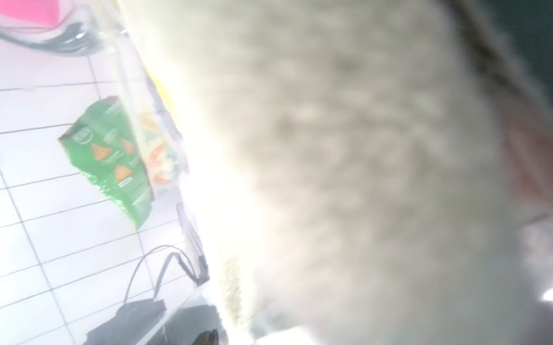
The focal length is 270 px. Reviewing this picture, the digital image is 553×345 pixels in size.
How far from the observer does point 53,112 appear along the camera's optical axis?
48.5 centimetres

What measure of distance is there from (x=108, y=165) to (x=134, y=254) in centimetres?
34.5

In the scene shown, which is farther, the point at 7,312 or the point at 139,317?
the point at 7,312

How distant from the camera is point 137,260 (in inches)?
23.61

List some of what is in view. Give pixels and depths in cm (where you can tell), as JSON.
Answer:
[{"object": "green snack bag", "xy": [109, 155], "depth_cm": 32.2}, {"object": "cream towel", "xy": [325, 133]}]

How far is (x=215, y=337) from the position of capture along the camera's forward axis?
0.302 ft

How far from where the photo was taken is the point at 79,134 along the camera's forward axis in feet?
1.01

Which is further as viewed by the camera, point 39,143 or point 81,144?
point 39,143

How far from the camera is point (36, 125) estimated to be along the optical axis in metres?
0.48

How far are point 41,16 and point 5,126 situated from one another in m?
0.18

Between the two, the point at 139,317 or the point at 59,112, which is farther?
the point at 59,112

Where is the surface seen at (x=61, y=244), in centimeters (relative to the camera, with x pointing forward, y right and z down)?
(52.5, -40.7, 12.9)

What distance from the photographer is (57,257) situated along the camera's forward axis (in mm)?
527

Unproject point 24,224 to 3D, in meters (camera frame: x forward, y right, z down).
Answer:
(0.494, -0.446, 0.088)

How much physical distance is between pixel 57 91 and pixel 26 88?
0.131 ft

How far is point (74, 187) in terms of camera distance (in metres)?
0.52

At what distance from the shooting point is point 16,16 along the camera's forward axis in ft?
1.32

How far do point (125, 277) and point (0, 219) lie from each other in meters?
0.23
